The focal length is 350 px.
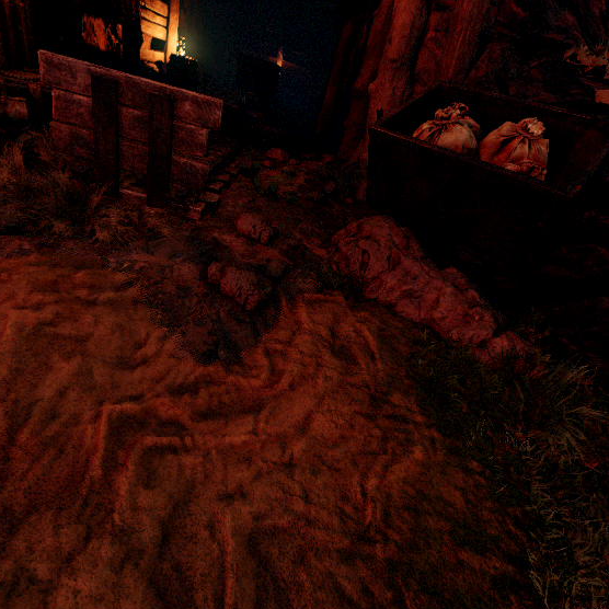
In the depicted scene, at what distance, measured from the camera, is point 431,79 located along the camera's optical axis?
4.18 m

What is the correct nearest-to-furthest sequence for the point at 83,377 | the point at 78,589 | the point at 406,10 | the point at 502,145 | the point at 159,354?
the point at 78,589 → the point at 83,377 → the point at 159,354 → the point at 502,145 → the point at 406,10

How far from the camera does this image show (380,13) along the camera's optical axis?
5031mm

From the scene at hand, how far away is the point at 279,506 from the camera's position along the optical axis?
151 cm

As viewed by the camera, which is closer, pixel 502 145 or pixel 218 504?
pixel 218 504

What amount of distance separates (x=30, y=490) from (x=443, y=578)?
63.7 inches

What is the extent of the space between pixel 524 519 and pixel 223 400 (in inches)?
59.8

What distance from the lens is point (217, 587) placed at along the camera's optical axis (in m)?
1.25

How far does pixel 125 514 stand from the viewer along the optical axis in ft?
4.37

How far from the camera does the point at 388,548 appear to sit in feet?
4.74

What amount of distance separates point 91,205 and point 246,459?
200 cm

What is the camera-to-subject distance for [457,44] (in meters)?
3.17

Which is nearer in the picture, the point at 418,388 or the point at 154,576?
the point at 154,576

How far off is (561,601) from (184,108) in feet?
10.7

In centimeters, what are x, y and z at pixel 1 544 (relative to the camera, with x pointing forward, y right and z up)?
(120, -102, -81)

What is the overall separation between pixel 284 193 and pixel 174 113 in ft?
5.48

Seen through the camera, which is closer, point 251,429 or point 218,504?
point 218,504

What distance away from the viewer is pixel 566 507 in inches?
67.5

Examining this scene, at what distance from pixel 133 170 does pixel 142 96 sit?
51 cm

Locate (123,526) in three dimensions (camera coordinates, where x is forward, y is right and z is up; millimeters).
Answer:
(1309, -667, -815)

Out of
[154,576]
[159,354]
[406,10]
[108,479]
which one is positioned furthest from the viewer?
[406,10]

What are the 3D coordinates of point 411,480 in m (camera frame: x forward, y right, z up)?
(1.63, 0.49, -0.81)

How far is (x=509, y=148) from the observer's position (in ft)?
8.57
